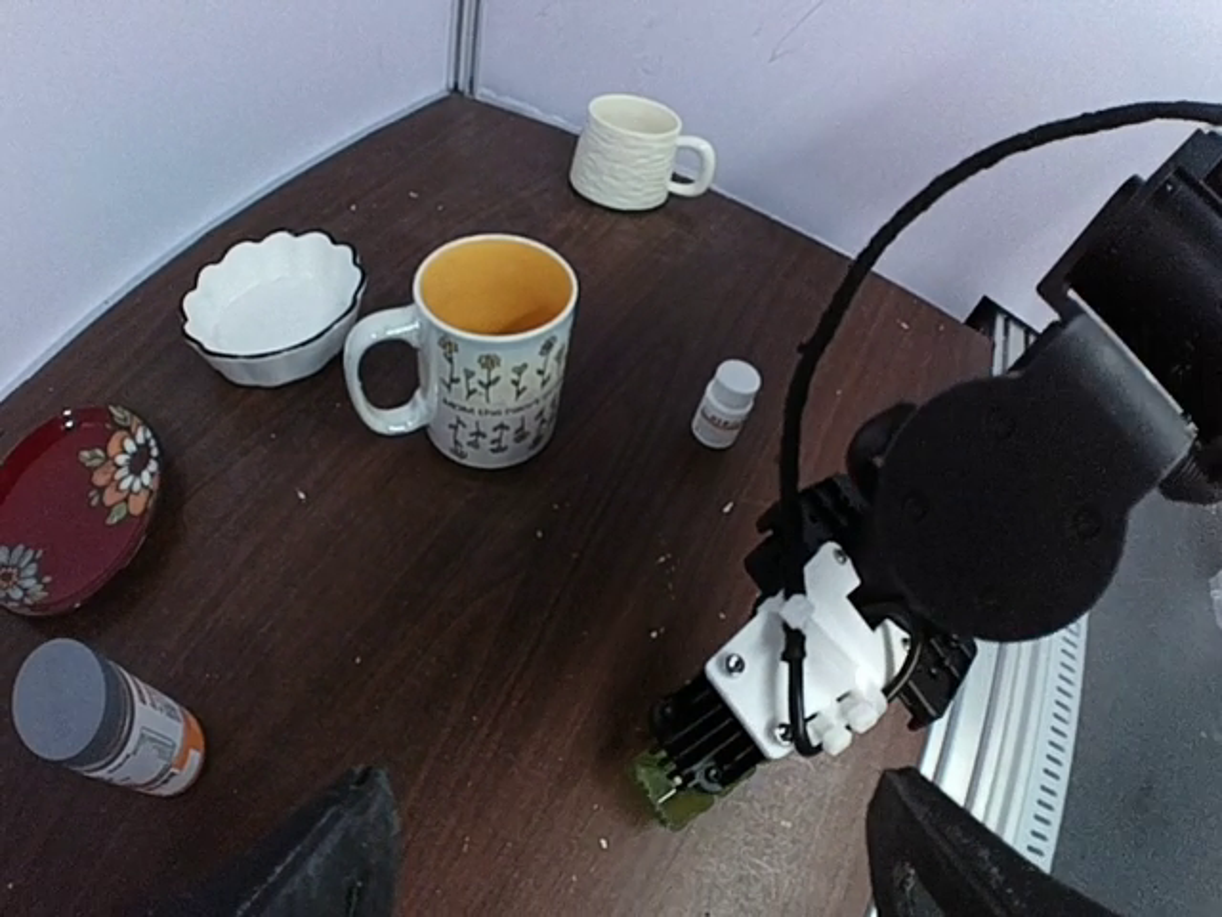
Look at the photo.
(1) I want to know how far the small white bottle @ x=726, y=404 is from the camera. I need it in inches.
Solution: 16.2 in
(2) how wide the small white bottle @ x=726, y=404 is? I need it in inches.
Solution: 1.3 in
(3) Range to the white scalloped bowl? I need it in inches.
Solution: 16.7 in
(4) what depth is the pill box at
I need it in inches.
Solution: 11.6 in
(5) Which of the patterned mug @ x=493, y=342 or the grey-capped orange bottle @ x=96, y=717 is the shorter distance from the camera?
Solution: the grey-capped orange bottle
